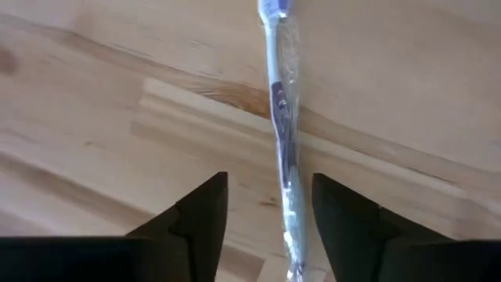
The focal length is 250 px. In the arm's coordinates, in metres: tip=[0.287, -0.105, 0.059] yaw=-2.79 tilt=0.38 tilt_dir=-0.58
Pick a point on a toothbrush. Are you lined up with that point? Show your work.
Toothbrush: at (284, 104)
Going straight down, the gripper lands at: (287, 170)
Gap right in the image ≈ -0.002 m
Gap up in the image ≈ 0.041 m
Image right, in the arm's axes = (cos(yaw), sin(yaw)) = (cos(-2.79), sin(-2.79)) = (-0.939, -0.344)
Image up, in the arm's axes = (-sin(yaw), cos(yaw)) = (0.344, -0.939)
Move = gap right · image right + gap up · image up = -0.002 · (-0.939, -0.344) + 0.041 · (0.344, -0.939) = (0.016, -0.038) m
New position = tip + move = (0.287, -0.105) + (0.016, -0.038) = (0.303, -0.143) m
Distance to move = √(0.016² + (-0.038)²) = 0.041 m
Lined up (within 0.02 m)? 0.041 ≥ 0.02, so no
